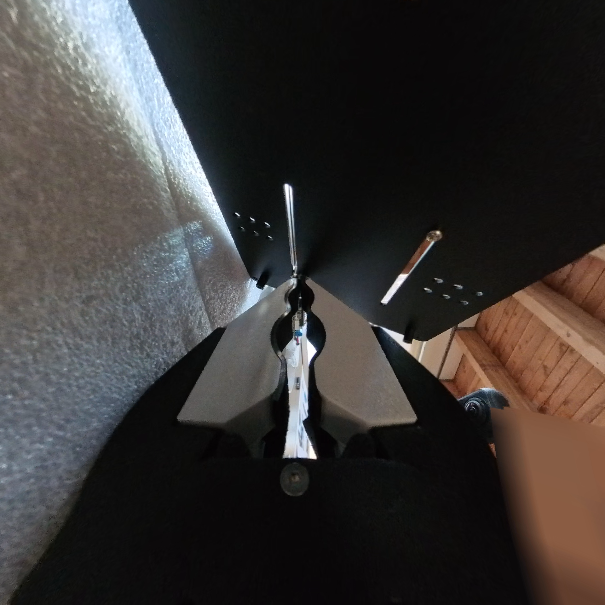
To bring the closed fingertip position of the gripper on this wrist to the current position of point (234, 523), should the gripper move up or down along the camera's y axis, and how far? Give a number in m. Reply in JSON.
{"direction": "down", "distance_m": 0.053}

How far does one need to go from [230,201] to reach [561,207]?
112mm

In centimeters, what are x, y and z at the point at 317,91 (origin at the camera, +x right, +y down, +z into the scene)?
(0.4, -5.1, 6.2)

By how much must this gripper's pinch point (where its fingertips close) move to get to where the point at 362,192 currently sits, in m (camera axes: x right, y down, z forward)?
(0.020, -0.021, -0.070)

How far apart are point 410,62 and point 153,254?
0.08m

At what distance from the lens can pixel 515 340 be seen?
3.12m

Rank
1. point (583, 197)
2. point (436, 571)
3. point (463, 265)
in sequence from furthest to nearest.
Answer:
point (463, 265)
point (583, 197)
point (436, 571)

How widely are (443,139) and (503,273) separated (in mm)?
56

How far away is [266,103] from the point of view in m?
0.07

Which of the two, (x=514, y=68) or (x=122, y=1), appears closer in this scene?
(x=514, y=68)

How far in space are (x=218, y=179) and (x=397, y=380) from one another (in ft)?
0.33

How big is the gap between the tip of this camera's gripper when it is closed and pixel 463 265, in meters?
0.08

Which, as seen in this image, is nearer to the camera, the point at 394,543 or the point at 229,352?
the point at 394,543

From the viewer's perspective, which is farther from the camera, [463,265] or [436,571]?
[463,265]

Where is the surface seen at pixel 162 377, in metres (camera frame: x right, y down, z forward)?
(-0.042, 0.022, 0.077)

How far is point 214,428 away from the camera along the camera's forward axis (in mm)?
64

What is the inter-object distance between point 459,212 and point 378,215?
0.02 m

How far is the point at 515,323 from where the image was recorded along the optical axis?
3.12 meters

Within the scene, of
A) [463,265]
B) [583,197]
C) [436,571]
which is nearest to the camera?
[436,571]

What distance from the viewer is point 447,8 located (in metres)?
0.04

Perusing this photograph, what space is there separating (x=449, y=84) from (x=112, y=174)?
79mm

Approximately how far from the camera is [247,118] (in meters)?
0.07

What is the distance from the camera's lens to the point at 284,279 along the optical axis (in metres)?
0.17

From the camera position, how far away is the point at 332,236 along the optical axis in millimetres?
109

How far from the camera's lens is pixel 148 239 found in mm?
77

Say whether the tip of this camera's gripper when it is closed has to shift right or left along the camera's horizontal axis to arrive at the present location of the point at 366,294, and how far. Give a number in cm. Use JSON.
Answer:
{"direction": "right", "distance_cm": 3.7}

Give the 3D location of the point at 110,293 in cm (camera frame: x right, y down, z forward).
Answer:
(-4.8, -0.2, 6.4)
